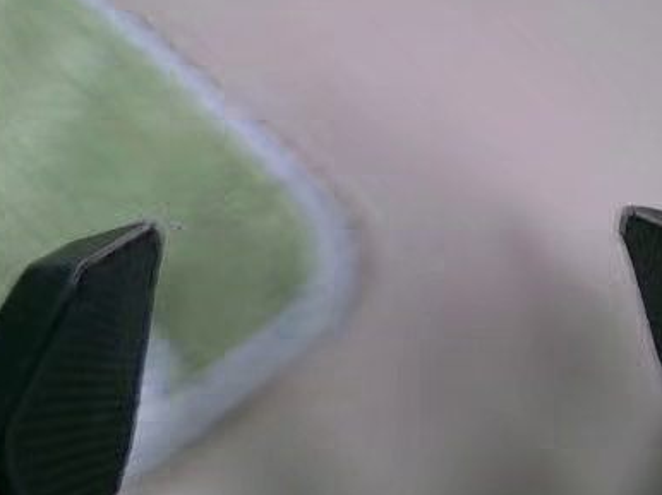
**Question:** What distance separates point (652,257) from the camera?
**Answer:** 9.4cm

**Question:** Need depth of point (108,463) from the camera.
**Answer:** 7.9cm

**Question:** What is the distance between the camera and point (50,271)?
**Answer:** 7.2cm

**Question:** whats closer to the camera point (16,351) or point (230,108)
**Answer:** point (16,351)

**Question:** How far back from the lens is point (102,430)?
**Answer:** 7.6cm

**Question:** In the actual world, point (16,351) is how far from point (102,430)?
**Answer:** 1.7cm

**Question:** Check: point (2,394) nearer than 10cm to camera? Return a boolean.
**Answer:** true

